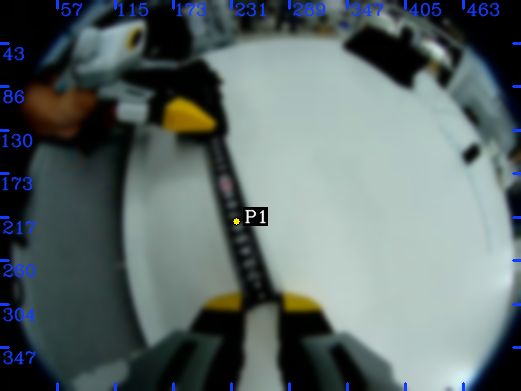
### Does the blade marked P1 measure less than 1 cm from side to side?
No

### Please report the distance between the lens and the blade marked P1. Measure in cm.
Approximately 12.4 cm

